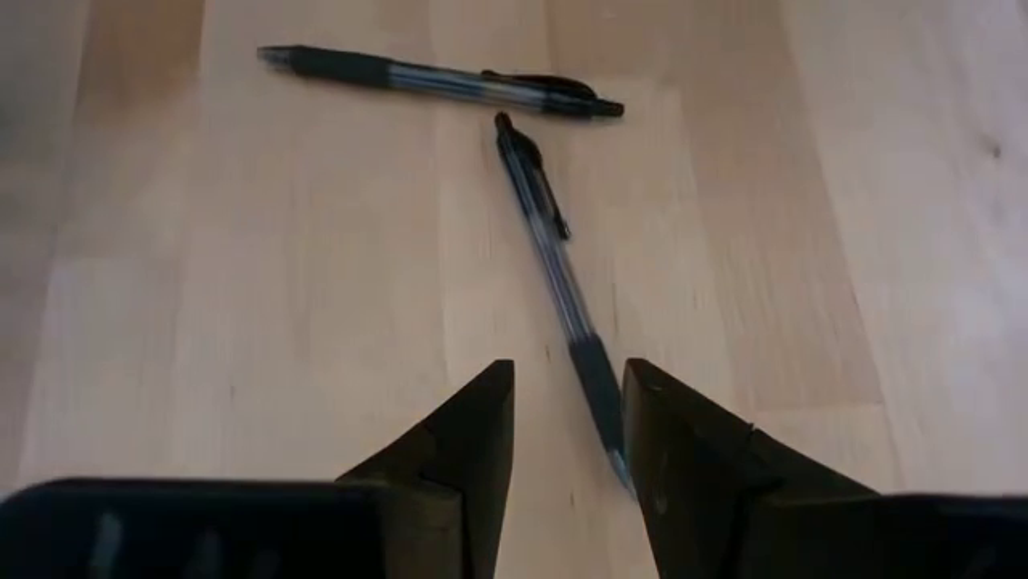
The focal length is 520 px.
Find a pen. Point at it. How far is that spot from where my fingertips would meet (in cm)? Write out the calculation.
Where the fingertips would meet: at (567, 386), depth ≈ 11.0 cm
Pen: at (554, 95), depth ≈ 19.5 cm
Ahead = object depth − fingertip depth = 19.5 − 11.0 = 8.5 cm
Right of the fingertips ≈ 0.3 cm
Down from the fingertips ≈ -9.4 cm
Straight-line distance = √(ahead² + right² + down²) = √(8.5² + 0.3² + (-9.4)²) = 12.7 cm
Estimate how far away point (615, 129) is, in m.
0.197
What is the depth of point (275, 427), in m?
0.170
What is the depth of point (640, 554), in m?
0.158
